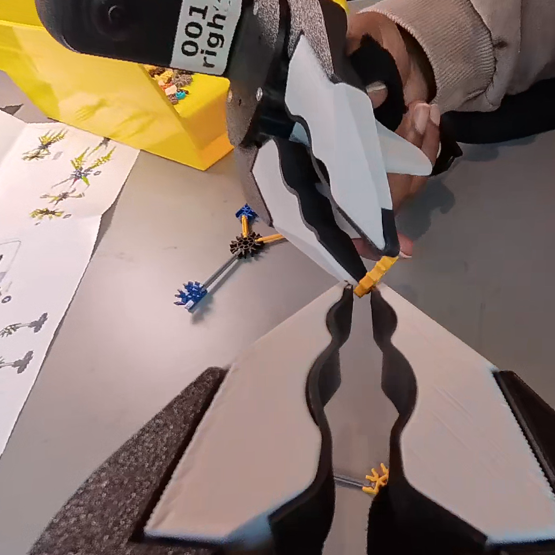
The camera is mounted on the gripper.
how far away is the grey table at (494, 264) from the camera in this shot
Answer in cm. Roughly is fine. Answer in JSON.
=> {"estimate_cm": 23}
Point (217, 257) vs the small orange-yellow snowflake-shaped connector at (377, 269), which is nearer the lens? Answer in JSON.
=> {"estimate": "small orange-yellow snowflake-shaped connector at (377, 269)"}
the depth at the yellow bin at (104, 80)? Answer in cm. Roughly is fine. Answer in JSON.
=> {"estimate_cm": 37}
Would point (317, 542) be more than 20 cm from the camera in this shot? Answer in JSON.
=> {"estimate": false}
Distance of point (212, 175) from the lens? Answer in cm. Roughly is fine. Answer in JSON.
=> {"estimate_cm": 39}
